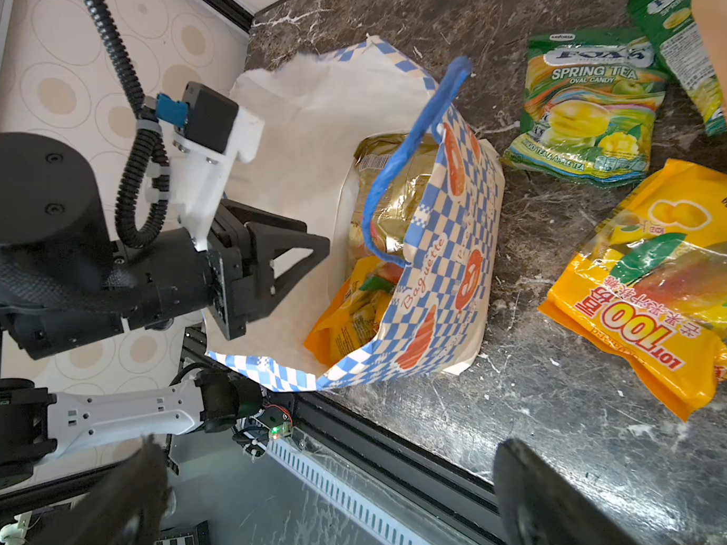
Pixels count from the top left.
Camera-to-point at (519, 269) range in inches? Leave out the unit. 16.7
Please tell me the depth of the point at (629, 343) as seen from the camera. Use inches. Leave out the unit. 12.7
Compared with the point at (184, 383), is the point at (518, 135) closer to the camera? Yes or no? yes
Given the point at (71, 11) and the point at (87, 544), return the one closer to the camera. point at (87, 544)
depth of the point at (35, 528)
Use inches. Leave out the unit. 39.0
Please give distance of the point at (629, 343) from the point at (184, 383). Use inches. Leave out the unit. 21.4
